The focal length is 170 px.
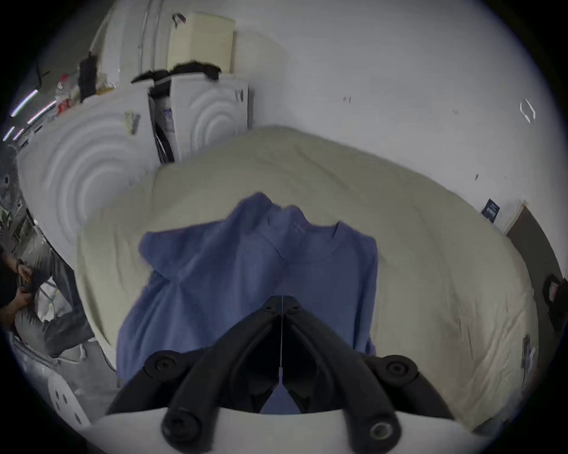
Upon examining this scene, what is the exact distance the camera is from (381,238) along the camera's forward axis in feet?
0.957

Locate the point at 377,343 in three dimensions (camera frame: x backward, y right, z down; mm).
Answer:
(-158, 117, 147)

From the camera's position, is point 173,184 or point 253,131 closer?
point 173,184

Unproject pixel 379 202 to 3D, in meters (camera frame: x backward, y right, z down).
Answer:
(-0.386, 0.244, -0.067)

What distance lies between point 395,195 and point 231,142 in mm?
640

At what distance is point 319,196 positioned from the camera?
0.369 metres

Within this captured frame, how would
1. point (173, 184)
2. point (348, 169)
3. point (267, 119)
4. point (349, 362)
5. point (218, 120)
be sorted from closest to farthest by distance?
point (349, 362), point (173, 184), point (348, 169), point (218, 120), point (267, 119)

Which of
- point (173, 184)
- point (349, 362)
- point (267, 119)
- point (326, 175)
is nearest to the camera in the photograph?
point (349, 362)

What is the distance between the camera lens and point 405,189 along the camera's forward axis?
48.7cm

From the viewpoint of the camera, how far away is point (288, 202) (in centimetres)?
34.5

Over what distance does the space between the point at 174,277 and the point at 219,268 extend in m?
0.071

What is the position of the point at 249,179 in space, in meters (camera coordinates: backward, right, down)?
(-0.401, -0.087, -0.121)

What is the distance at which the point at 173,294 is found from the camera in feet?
0.601

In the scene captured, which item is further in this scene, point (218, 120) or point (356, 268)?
point (218, 120)

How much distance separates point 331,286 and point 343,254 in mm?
61

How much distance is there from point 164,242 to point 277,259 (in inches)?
7.46

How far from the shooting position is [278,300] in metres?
0.102

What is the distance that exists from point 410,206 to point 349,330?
41.4 cm

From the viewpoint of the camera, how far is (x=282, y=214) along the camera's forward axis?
0.959ft

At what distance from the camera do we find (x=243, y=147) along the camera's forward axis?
0.573 m

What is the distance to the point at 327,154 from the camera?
1.970ft

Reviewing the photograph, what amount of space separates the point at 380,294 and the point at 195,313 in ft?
0.836
